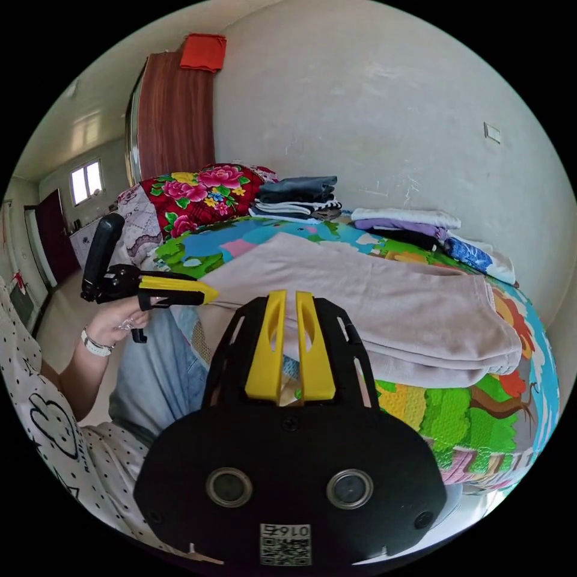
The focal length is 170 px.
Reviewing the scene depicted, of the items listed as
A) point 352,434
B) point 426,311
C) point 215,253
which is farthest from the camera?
point 215,253

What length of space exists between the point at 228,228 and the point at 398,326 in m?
0.737

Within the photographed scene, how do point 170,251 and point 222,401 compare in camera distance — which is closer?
point 222,401

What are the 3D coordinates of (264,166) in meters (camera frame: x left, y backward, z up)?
(0.221, -1.121, 1.017)

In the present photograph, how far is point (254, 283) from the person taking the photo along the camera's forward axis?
1.001 feet

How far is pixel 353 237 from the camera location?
1.979 ft

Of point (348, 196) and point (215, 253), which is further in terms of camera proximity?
point (348, 196)

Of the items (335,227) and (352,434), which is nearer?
(352,434)

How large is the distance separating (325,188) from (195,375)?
0.953 metres

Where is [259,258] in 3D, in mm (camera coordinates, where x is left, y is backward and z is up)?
(76, -395, 86)

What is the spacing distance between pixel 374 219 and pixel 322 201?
0.263m

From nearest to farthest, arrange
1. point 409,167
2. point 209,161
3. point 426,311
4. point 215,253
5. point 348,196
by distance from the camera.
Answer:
point 426,311 → point 215,253 → point 409,167 → point 348,196 → point 209,161

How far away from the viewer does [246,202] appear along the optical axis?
0.862 meters

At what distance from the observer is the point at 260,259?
1.276 ft

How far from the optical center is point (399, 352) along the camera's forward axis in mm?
173

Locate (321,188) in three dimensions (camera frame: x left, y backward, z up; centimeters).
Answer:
(-13.2, -66.5, 47.1)

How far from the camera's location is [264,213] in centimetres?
83.7

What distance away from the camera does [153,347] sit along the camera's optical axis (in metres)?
0.341

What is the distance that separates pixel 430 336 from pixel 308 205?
0.702m

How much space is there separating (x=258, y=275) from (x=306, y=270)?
0.322 ft

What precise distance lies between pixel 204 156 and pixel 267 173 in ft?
2.705

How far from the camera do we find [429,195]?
0.653 metres

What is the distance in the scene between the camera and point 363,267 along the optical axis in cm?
35.1
